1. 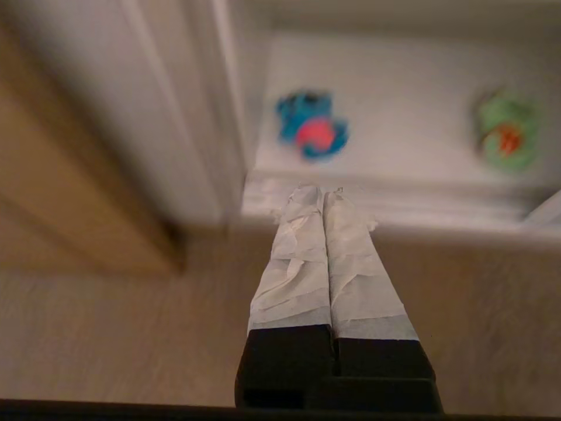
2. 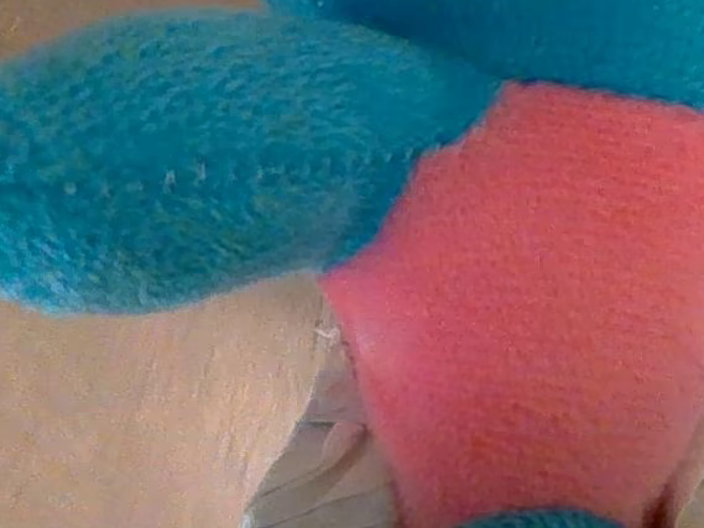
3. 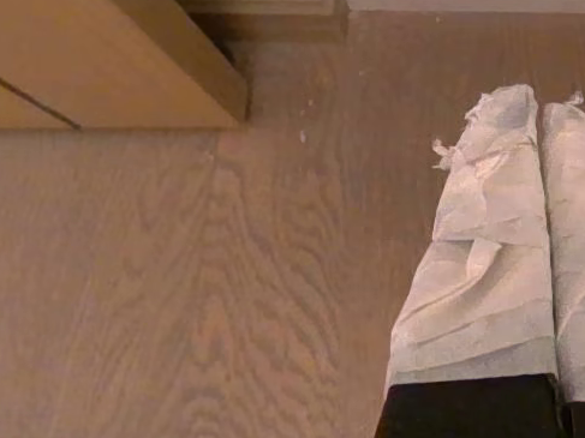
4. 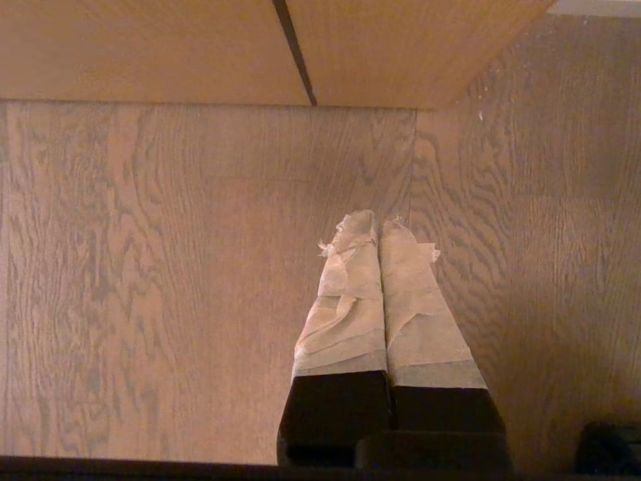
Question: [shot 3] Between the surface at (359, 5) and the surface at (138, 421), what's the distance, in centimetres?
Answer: Approx. 40.7 cm

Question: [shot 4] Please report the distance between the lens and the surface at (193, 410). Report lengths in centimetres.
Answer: Approx. 58.3 cm

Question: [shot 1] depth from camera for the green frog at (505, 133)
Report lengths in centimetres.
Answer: Approx. 76.2 cm

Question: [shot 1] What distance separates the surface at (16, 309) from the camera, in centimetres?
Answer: Approx. 77.2 cm

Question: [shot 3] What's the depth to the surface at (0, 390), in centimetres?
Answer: Approx. 74.0 cm

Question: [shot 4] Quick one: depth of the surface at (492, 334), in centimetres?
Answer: Approx. 55.2 cm

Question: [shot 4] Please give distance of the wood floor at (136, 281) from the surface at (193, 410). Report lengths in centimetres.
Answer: Approx. 18.8 cm

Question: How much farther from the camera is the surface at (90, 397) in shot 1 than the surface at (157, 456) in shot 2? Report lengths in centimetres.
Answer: 17.1 cm

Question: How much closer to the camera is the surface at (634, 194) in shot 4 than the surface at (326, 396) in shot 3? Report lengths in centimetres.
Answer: 13.6 cm

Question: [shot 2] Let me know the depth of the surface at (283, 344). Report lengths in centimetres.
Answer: Approx. 50.2 cm

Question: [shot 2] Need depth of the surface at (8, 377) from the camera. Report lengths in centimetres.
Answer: Approx. 51.0 cm

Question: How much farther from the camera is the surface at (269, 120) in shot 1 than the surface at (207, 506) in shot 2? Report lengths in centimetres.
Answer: 33.2 cm

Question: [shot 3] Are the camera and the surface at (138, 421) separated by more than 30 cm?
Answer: Yes

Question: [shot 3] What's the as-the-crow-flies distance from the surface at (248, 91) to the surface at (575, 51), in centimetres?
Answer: Approx. 29.7 cm

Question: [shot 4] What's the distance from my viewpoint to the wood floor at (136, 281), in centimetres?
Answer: Approx. 57.0 cm

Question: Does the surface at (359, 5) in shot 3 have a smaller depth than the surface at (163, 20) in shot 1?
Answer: No

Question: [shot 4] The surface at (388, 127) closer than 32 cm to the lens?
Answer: No

